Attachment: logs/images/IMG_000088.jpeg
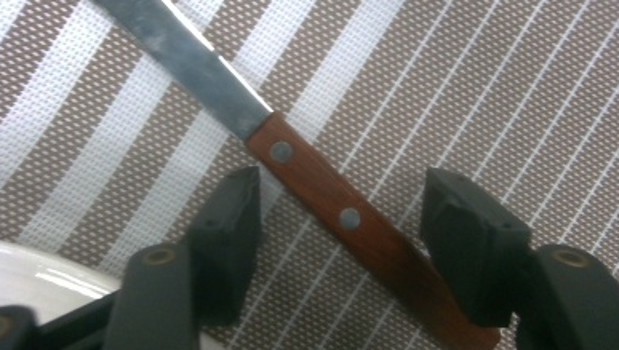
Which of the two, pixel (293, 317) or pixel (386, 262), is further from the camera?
pixel (293, 317)
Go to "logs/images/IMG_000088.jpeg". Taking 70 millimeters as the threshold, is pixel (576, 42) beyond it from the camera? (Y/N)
Y.
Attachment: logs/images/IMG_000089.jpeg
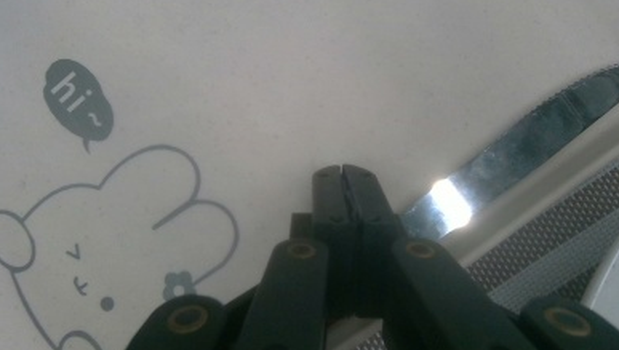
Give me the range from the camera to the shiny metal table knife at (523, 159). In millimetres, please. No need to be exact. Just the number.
117
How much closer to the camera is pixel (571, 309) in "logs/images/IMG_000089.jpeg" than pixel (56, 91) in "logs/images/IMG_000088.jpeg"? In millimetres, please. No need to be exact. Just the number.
49
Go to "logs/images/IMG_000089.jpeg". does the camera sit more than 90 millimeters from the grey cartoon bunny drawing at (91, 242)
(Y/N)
Y.
